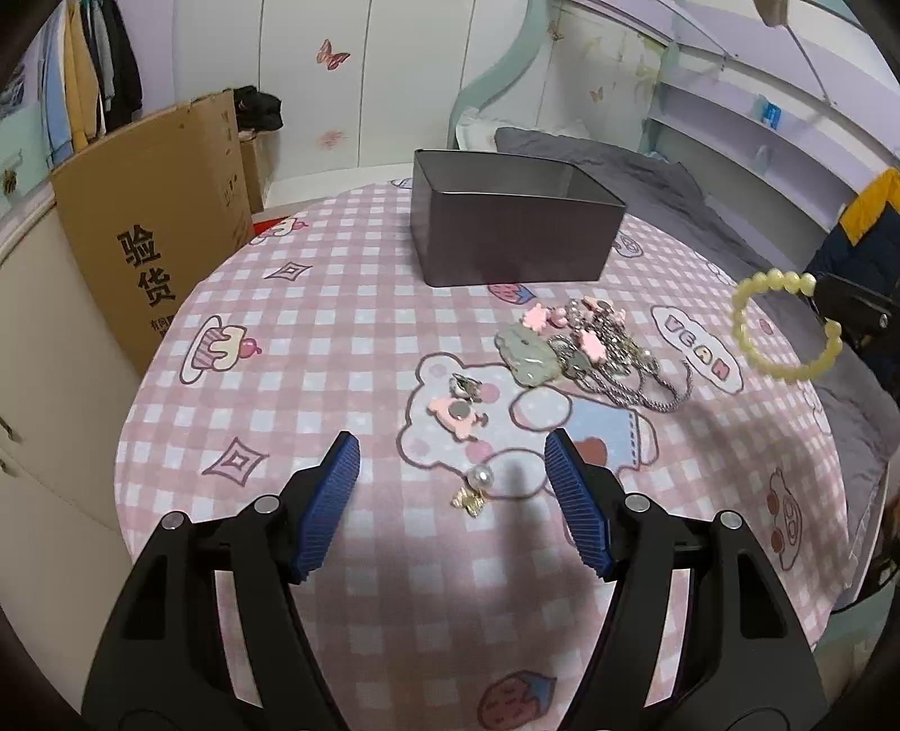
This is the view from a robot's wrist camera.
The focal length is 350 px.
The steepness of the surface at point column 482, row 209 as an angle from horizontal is 90 degrees.
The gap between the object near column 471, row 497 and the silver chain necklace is 7.5 cm.
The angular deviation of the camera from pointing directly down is 40 degrees.
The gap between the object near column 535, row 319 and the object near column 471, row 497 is 9.2 cm.
